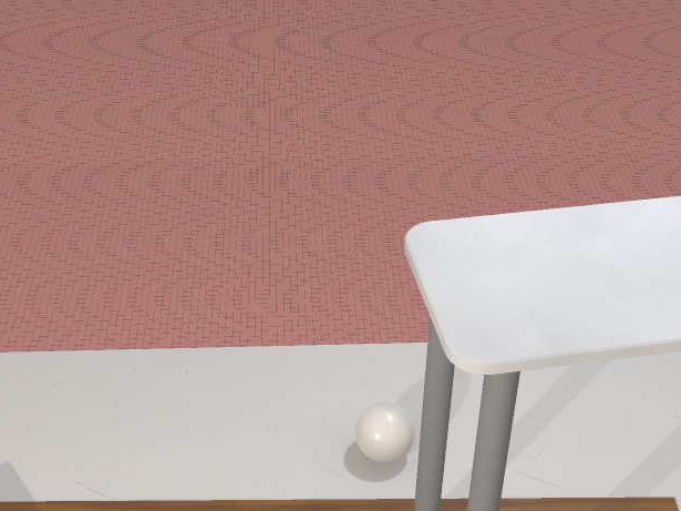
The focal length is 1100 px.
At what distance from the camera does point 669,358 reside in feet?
2.70

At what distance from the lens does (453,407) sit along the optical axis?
77.8 cm

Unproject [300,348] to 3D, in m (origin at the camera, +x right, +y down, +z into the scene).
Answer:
(-0.030, 0.070, 0.826)

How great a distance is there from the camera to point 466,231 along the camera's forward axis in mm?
548

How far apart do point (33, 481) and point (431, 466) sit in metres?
0.27

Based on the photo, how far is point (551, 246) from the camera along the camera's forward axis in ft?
1.77

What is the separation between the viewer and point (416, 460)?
0.74 m

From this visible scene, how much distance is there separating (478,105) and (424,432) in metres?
1.83

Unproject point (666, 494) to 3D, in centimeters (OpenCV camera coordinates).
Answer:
(21.2, 15.5, 71.6)

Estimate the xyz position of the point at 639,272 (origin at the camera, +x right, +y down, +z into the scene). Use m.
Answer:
(0.141, 0.008, 0.523)

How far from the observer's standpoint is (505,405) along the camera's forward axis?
0.49m

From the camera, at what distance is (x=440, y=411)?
2.007 ft

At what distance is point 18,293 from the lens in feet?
6.05

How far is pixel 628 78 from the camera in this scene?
249.6 centimetres
